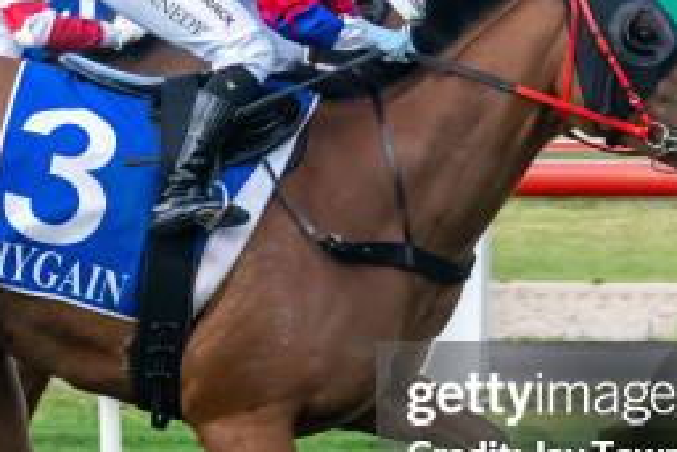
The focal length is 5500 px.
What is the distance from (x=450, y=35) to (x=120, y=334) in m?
1.01

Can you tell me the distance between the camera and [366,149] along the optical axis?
11.1 metres

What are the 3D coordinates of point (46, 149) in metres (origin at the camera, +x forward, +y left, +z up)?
(10.73, 0.57, 0.15)

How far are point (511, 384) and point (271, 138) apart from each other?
61.3 inches

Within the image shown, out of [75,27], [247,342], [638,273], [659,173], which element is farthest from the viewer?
[638,273]

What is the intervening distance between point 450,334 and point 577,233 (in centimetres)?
1780

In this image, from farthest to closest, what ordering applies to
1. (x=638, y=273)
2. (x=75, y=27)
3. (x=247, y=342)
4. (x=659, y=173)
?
(x=638, y=273) → (x=659, y=173) → (x=75, y=27) → (x=247, y=342)

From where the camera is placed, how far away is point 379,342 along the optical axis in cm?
1074

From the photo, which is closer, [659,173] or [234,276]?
[234,276]

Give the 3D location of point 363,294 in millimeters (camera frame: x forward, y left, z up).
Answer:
(10745, -49, -134)

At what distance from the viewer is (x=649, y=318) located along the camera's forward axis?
24.2 metres

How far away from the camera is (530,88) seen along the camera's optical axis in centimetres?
1109

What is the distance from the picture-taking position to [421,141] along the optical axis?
11.0m

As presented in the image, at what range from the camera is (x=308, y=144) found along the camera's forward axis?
36.2ft

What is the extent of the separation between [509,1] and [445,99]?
0.32m

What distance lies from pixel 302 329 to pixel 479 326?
6751 millimetres

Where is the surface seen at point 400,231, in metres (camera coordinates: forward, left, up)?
(10.88, -0.12, -0.01)

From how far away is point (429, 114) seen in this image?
36.4ft

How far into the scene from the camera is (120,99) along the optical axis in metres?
10.9

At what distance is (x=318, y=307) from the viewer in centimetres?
1067

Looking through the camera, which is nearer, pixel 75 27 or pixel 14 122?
pixel 14 122

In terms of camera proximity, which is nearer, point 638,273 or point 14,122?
point 14,122

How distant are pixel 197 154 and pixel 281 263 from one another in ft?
0.97
